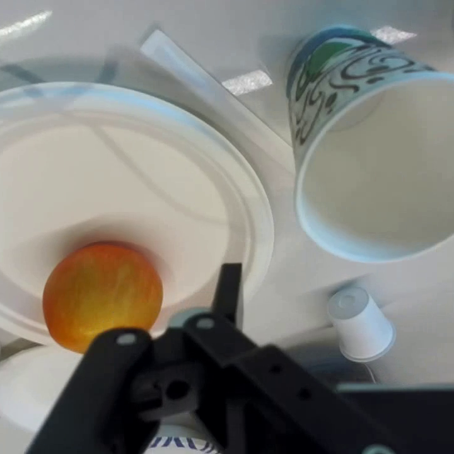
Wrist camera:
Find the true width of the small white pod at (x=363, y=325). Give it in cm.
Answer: 4.2 cm, roughly.
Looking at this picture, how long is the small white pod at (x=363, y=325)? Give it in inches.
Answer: Looks like 2.4 in.
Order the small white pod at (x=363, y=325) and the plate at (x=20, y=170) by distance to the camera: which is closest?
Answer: Going with the plate.
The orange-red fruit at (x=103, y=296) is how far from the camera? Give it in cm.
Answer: 28.8 cm.
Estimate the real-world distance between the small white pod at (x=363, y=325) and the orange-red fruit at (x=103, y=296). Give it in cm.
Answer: About 19.8 cm apart.
